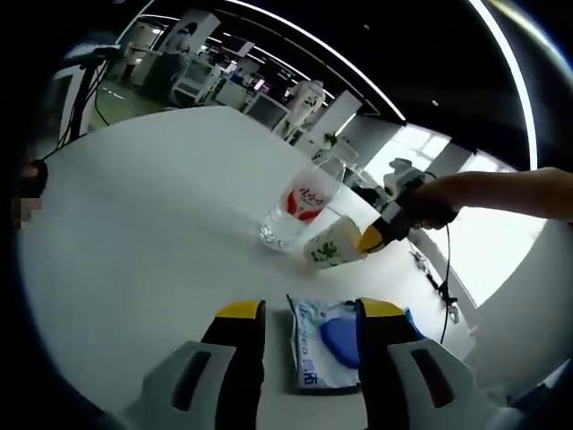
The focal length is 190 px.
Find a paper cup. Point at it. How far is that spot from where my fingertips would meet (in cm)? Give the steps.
Where the fingertips would meet: pixel (301, 294), depth ~ 12.4 cm
Paper cup: pixel (331, 248), depth ~ 27.9 cm
Forward = object depth - fingertip depth = 27.9 - 12.4 = 15.5 cm
Right of the fingertips ~ 4.2 cm
Down from the fingertips ~ -0.9 cm
Straight-line distance = sqrt(forward**2 + right**2 + down**2) = sqrt(15.5**2 + 4.2**2 + (-0.9)**2) = 16.1 cm
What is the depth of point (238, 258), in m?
0.215
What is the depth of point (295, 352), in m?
0.147
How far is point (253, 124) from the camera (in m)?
0.862
